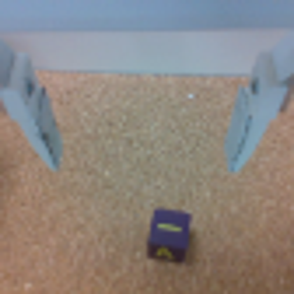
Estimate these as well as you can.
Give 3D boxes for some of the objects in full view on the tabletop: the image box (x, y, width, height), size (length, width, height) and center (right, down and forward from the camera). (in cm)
purple cube: [147, 210, 45, 52]; [3.6, 3.4, 3.6]; [2.1, 8.2, 33.5] cm

